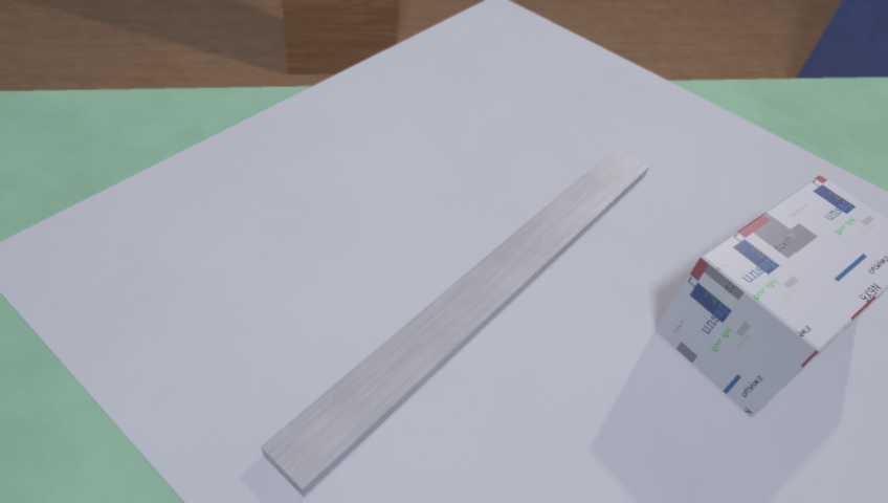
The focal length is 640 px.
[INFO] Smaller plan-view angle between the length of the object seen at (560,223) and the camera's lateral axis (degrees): 49 degrees
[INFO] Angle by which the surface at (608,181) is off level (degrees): 0 degrees
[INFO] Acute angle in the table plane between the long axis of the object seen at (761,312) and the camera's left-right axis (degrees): 38 degrees
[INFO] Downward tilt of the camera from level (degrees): 48 degrees
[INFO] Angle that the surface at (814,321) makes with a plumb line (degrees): 90 degrees
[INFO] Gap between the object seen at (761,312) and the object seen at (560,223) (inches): 2.2in
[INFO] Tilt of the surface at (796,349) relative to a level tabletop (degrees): 90 degrees
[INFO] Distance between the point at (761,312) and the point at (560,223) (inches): 4.2in
